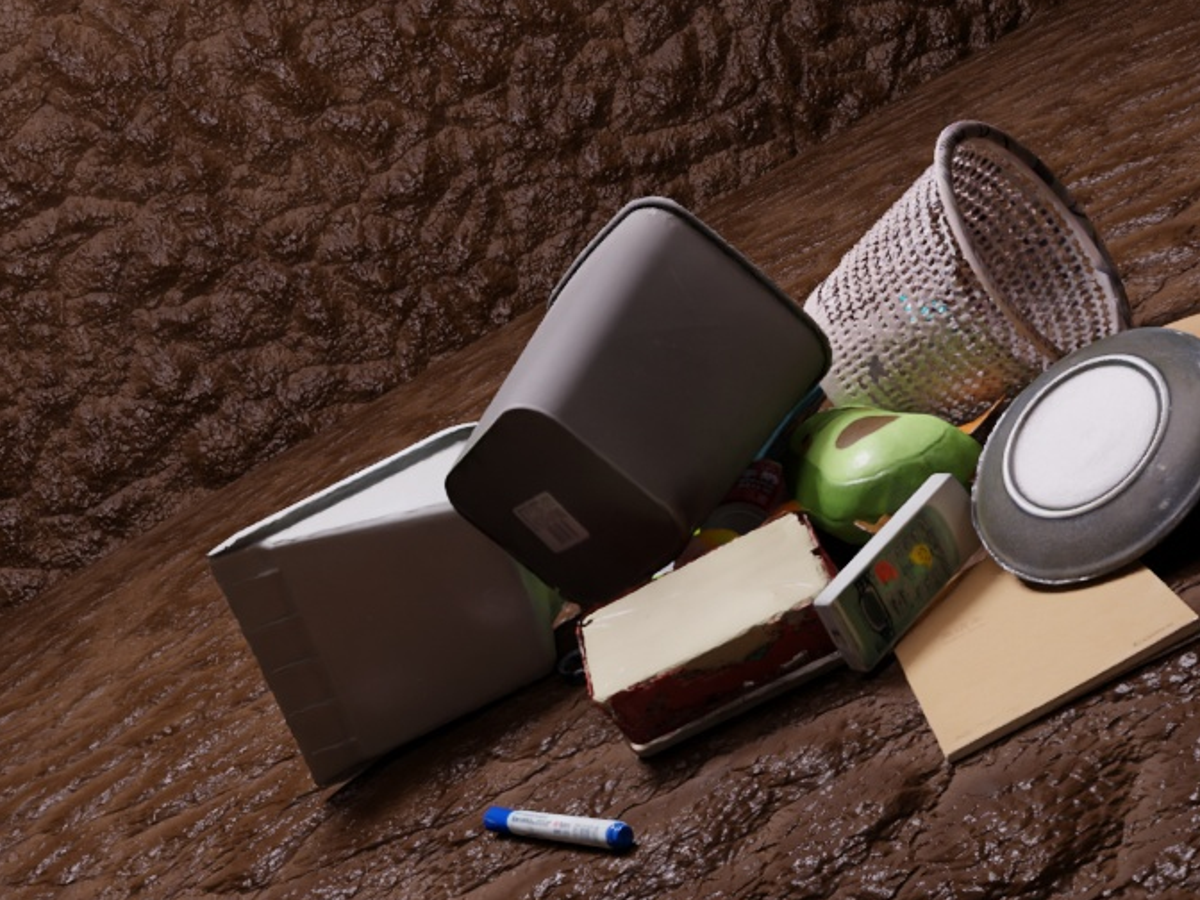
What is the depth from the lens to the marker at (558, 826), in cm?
99.1
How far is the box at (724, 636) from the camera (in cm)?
103.1
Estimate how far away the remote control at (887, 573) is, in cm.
100.7
